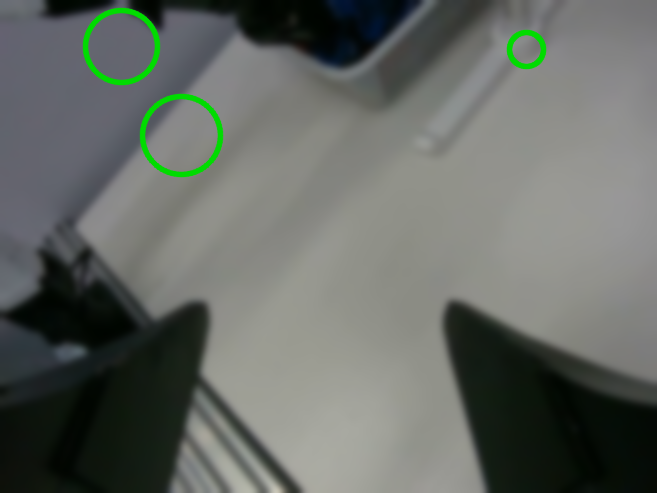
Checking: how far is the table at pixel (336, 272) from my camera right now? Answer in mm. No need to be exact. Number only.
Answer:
482
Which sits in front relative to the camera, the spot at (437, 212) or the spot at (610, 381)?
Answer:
spot at (610, 381)
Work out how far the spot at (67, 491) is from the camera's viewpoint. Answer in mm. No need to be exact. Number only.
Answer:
71
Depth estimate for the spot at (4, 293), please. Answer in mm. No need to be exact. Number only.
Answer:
444
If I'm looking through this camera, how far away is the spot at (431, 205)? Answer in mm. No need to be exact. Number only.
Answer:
469
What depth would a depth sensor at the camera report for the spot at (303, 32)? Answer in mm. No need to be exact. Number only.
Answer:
429
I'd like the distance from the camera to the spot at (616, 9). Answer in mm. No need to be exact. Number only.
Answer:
485
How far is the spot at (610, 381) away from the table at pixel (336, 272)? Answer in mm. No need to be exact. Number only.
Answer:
408
